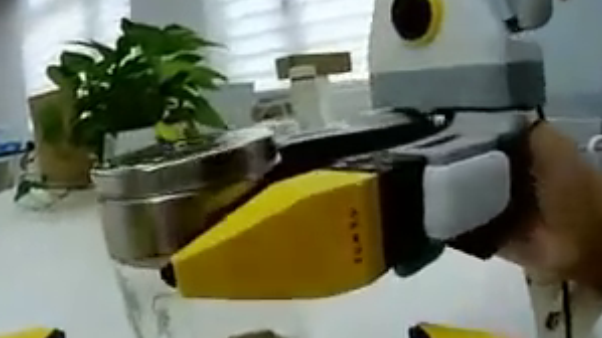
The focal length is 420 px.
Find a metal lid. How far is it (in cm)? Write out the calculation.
Pixel: (234, 155)
Edge pixels: (96, 182), (274, 149)
Apparent size = √((274 - 96)² + (182 - 149)²) = 181 px
Physical size ≈ 4.7 cm
Depth = focal length · physical size / apparent size = 420 · 4.7 / 181 = 10.9 cm
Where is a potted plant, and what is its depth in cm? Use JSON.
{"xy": [139, 89], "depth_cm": 80.6}
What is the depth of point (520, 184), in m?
0.148
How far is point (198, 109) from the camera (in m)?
0.916
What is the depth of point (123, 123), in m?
0.828
